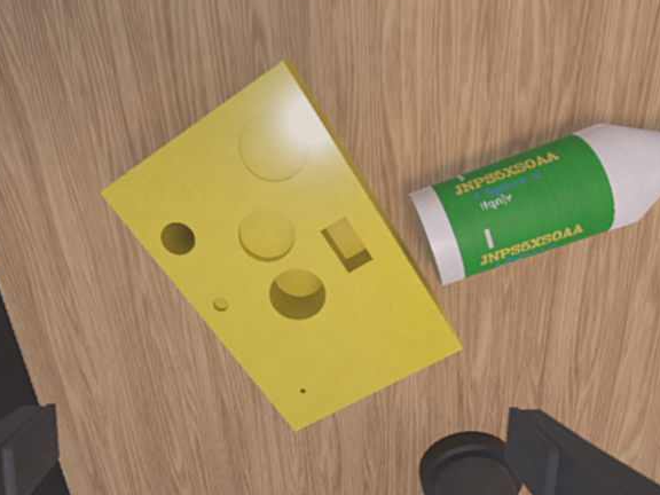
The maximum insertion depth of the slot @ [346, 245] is 0.023 m.
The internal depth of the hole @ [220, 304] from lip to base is 0.005 m.
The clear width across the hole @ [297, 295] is 0.037 m.
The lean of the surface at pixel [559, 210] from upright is 84 degrees.
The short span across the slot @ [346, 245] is 0.018 m.
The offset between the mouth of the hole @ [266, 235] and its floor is 0.008 m.
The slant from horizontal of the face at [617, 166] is 29 degrees.
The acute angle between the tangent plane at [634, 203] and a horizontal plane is 16 degrees.
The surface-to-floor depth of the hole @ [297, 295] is 0.035 m.
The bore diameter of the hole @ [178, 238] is 0.022 m.
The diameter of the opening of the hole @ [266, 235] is 0.035 m.
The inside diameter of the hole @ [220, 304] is 0.011 m.
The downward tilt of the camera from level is 69 degrees.
